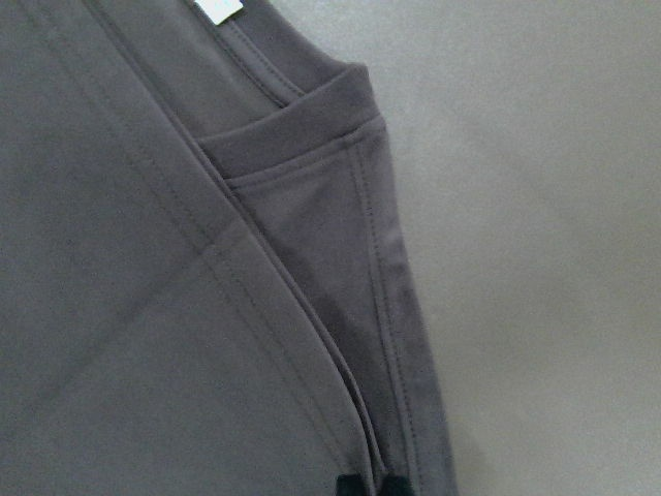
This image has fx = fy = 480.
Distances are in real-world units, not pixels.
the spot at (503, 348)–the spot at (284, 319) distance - 0.074 m
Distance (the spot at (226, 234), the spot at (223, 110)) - 0.044 m
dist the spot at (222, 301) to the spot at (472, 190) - 0.093 m
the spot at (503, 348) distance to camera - 0.159 m
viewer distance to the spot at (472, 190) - 0.161 m
